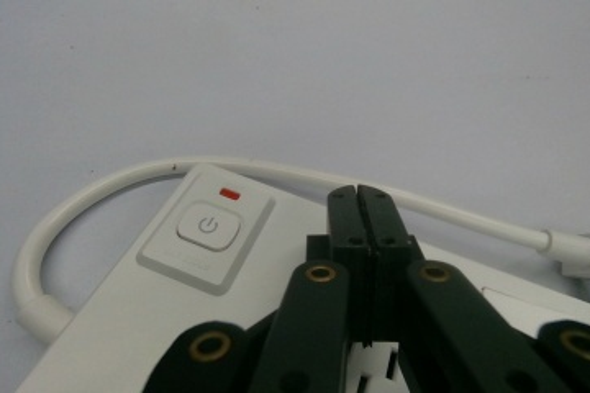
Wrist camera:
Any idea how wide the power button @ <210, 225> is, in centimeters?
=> Around 2 cm.
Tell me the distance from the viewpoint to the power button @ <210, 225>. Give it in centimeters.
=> Around 11 cm.
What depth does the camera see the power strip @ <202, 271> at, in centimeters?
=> Around 10 cm.
